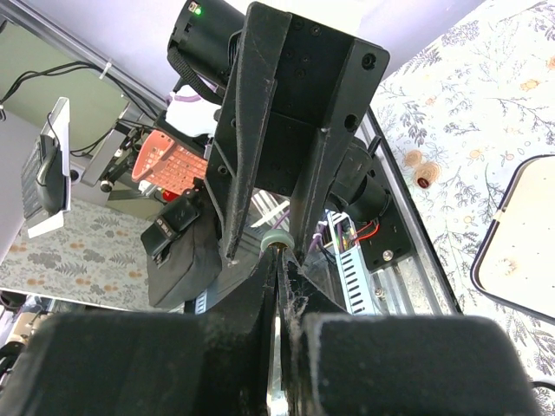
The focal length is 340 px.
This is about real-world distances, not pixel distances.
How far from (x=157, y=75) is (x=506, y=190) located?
60.4cm

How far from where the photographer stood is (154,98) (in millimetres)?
662

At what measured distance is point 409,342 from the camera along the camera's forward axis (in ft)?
0.108

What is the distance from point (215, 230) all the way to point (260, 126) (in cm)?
63.1

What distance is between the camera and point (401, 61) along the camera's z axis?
65.4cm

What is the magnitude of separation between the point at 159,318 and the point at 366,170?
401 mm

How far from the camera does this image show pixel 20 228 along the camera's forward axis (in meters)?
1.888

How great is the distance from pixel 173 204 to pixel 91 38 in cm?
35.8

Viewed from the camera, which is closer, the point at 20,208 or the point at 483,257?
the point at 483,257

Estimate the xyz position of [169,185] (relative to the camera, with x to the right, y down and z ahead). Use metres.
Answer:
(-0.312, -0.076, 0.953)

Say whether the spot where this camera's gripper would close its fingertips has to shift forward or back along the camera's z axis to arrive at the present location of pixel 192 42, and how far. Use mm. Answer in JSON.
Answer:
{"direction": "forward", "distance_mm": 93}

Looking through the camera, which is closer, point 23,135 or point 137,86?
point 137,86

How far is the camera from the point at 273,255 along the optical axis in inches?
5.19

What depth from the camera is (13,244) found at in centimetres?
181.8

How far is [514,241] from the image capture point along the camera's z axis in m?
0.328

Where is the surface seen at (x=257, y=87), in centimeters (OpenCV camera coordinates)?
(-1.0, -5.6, 15.1)

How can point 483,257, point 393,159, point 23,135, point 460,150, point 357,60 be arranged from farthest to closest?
point 23,135
point 393,159
point 460,150
point 483,257
point 357,60

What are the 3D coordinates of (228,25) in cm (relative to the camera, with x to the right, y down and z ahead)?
(-3.7, -13.3, 24.0)

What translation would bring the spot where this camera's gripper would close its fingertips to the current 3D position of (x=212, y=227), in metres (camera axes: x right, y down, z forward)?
(-0.151, 0.016, 0.612)

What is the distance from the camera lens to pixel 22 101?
6.095 ft

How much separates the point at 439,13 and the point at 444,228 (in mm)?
411

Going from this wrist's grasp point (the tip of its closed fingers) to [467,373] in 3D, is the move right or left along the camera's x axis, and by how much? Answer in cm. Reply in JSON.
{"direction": "right", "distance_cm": 1.8}

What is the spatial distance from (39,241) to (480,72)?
2217 mm

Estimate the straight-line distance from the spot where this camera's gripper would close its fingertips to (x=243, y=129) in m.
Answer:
0.058

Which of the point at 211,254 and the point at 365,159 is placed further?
the point at 211,254

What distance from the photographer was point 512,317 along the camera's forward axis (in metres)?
0.329

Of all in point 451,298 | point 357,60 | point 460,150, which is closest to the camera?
point 357,60
